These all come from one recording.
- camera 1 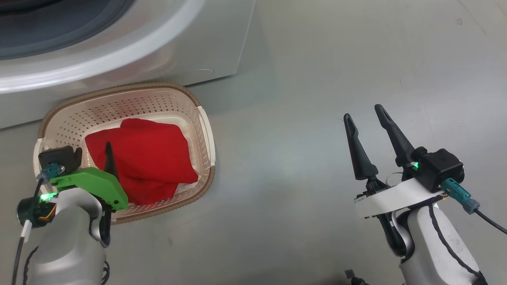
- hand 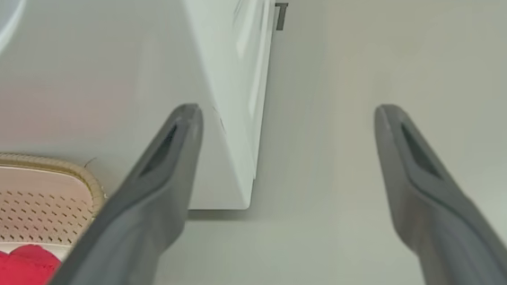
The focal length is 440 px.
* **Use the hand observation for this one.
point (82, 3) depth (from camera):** 11.5 inches
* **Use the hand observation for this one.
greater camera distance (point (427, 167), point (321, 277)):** point (321, 277)
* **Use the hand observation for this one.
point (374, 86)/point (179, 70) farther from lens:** point (374, 86)
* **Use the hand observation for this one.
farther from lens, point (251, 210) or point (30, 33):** point (251, 210)
